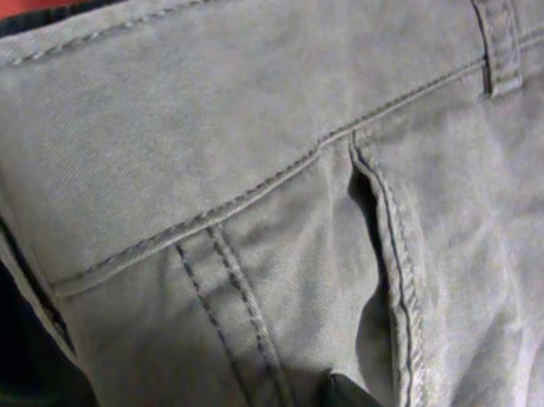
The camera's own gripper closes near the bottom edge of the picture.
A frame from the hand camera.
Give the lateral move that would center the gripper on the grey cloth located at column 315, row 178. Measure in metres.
right: 0.023 m

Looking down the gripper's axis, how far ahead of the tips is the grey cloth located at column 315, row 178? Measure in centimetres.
about 2.8 cm

